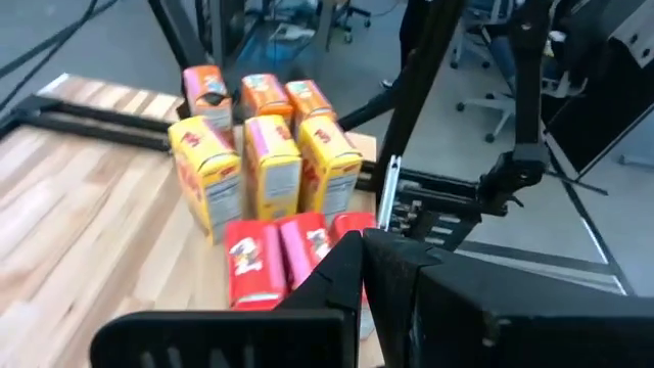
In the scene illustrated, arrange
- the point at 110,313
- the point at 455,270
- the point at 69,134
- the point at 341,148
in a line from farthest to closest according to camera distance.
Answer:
the point at 69,134 > the point at 110,313 > the point at 341,148 > the point at 455,270

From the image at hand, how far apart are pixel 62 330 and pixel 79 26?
278.9 centimetres

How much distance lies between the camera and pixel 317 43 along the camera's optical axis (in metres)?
2.612

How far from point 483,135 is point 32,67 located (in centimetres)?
310.1

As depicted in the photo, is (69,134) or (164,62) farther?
(164,62)

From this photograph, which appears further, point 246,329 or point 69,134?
point 69,134

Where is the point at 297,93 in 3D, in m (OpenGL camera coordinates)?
(-0.039, 0.113, -0.401)

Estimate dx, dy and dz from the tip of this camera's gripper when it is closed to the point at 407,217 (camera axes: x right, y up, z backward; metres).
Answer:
(0.161, -0.048, -0.623)

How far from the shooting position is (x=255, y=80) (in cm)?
40.6

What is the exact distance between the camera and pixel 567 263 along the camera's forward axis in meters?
1.750

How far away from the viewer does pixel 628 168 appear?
8.395ft

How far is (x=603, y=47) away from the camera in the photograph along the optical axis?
1883 mm

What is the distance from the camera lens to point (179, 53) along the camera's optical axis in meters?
0.554

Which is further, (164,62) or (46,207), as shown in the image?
(164,62)

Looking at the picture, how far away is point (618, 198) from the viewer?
7.378 feet

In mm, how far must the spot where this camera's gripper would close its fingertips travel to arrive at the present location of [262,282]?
137

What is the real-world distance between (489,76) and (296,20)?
6.663 ft

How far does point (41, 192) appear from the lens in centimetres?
55.5

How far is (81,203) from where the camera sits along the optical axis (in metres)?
0.556

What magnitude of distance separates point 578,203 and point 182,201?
7.913 feet

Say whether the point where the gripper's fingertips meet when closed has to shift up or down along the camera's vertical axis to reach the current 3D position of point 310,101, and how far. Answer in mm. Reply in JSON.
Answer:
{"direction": "up", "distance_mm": 120}

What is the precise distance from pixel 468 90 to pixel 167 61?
8.394 ft

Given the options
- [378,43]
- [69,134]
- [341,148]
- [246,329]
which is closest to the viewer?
[246,329]

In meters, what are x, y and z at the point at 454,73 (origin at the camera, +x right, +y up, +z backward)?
(1.242, 1.137, -3.295)

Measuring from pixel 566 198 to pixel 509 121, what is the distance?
2.772 ft

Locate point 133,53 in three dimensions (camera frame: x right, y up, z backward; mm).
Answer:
(-1425, 964, -2374)

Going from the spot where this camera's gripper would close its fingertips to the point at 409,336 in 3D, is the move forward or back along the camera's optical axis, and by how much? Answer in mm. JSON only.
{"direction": "back", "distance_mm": 56}
